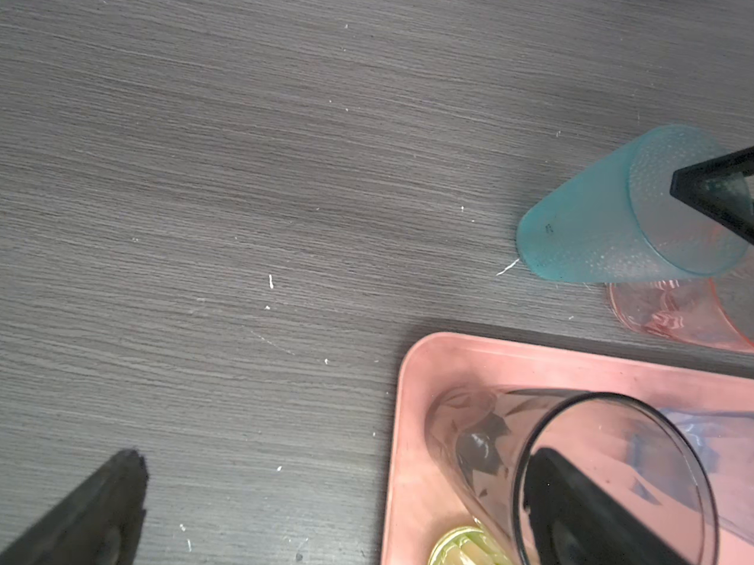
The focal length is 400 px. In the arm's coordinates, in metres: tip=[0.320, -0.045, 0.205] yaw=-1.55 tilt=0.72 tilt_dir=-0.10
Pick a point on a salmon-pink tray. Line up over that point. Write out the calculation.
Salmon-pink tray: pixel (446, 360)
Where the gripper would land: (300, 397)
Offset right in the image ≈ 0.108 m
Offset up in the image ≈ 0.024 m
Image right, in the arm's axes = (cos(yaw), sin(yaw)) = (cos(-1.55), sin(-1.55)) = (0.021, -1.000)
Image up, in the arm's axes = (-sin(yaw), cos(yaw)) = (1.000, 0.021)
Move = offset right · image right + offset up · image up = 0.108 · (0.021, -1.000) + 0.024 · (1.000, 0.021) = (0.026, -0.107) m
New position = tip + move = (0.320, -0.045) + (0.026, -0.107) = (0.346, -0.152) m
Length of the move = √(0.026² + (-0.107)²) = 0.110 m
Already lined up (within 0.02 m)? 0.110 ≥ 0.02, so no
